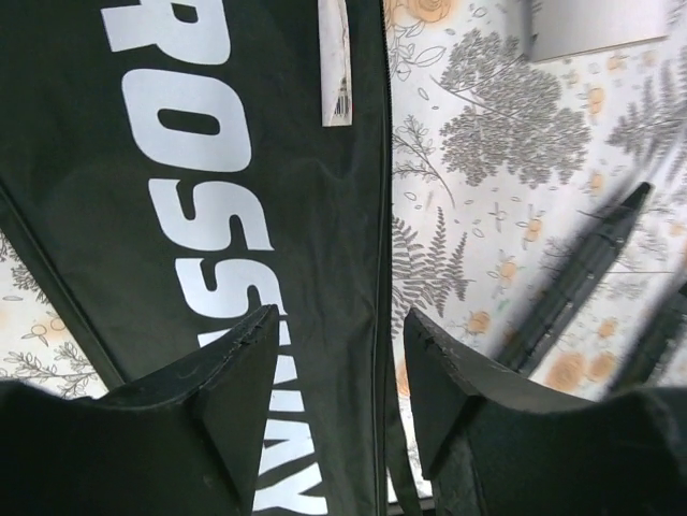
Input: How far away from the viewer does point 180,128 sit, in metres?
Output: I'd estimate 0.201 m.
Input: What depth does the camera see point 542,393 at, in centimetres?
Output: Point 542,393 sits about 7.5 cm away.
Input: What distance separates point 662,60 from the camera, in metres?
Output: Close to 0.296 m.
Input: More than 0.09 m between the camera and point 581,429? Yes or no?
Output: no
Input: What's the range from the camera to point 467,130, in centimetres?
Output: Roughly 25.9 cm.
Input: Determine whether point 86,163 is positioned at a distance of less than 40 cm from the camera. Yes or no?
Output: yes
